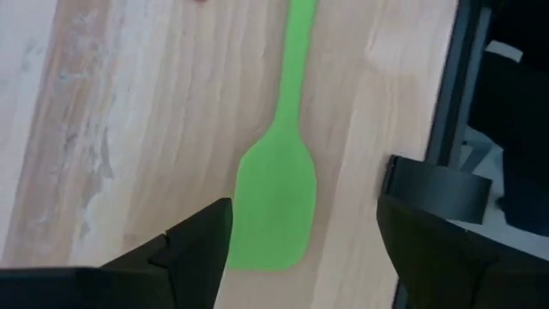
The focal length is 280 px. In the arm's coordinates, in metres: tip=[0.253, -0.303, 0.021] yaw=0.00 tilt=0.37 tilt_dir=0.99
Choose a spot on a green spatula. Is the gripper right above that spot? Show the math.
Green spatula: pixel (275, 194)
Where the gripper would land: (295, 201)
Error right in the image ≈ -0.008 m
Error up in the image ≈ 0.004 m
Image right, in the arm's axes = (cos(yaw), sin(yaw)) = (cos(0.00), sin(0.00)) = (1.000, 0.000)
Image up, in the arm's axes = (-sin(yaw), cos(yaw)) = (0.000, 1.000)
Move = error right * image right + error up * image up = -0.008 * (1.000, 0.000) + 0.004 * (0.000, 1.000) = (-0.008, 0.004) m
New position = tip + move = (0.253, -0.303) + (-0.008, 0.004) = (0.245, -0.299) m
Distance to move = sqrt((-0.008)^2 + 0.004^2) = 0.009 m
Lined up (within 0.02 m)? 0.009 < 0.02, so yes
